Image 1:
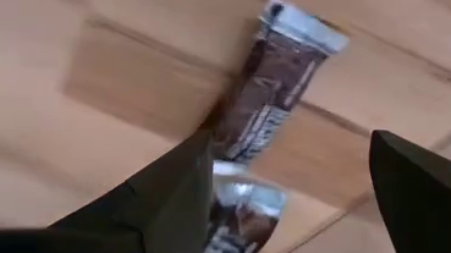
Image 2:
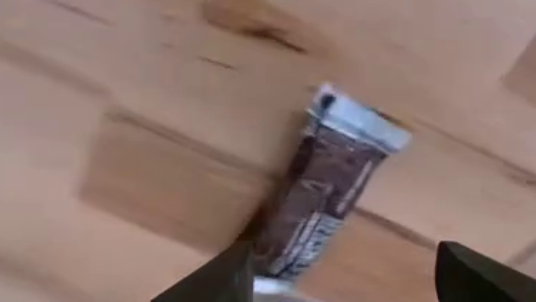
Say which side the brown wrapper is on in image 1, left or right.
right
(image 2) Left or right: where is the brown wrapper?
right
